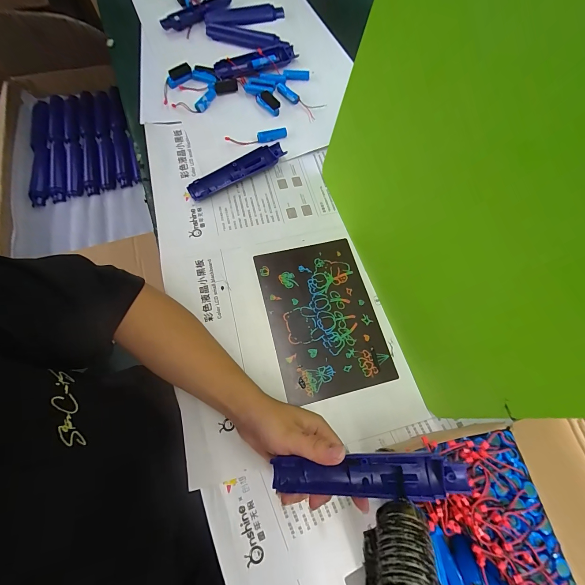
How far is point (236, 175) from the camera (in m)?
0.458
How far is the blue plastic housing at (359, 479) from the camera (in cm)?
25.9
